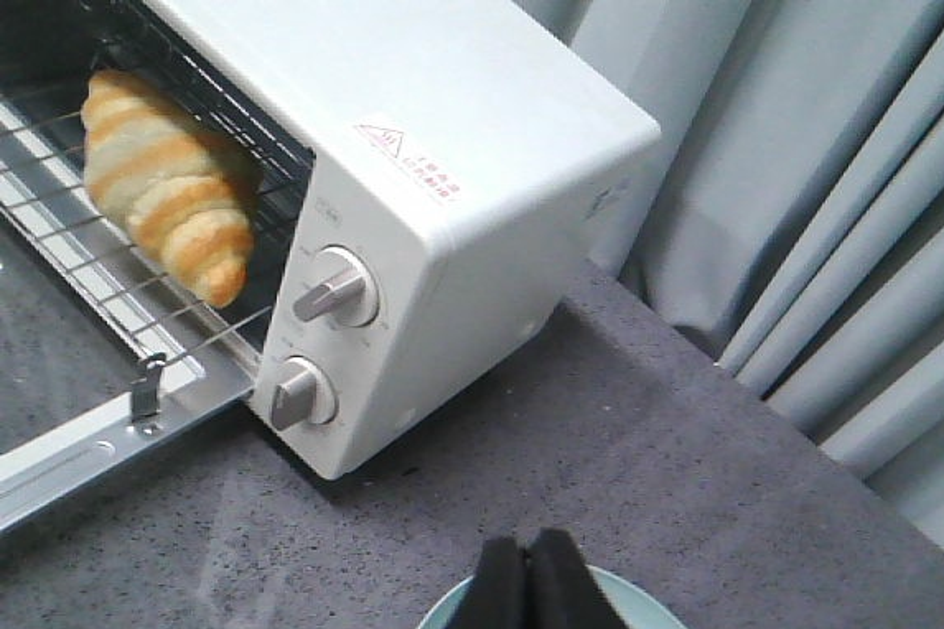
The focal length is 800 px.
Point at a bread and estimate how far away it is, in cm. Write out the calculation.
Position in the image: (173, 180)
Edge pixels: (81, 116), (252, 245)
Size in the image = sqrt((252 - 81)^2 + (245 - 116)^2) = 214 px
True size: about 11.1 cm
Distance = focal length * true size / size in the image = 800 * 11.1 / 214 = 41.5 cm
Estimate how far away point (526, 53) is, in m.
0.43
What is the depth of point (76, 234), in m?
0.43
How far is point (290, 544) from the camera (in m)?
0.43
